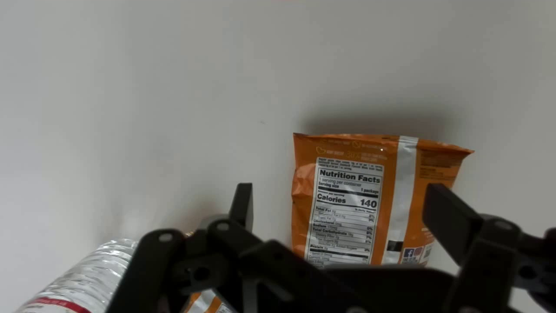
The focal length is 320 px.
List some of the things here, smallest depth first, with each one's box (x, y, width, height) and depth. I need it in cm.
clear plastic water bottle: [16, 239, 121, 74]; 20.7 cm
orange snack bag: [291, 133, 182, 134]; 25.7 cm

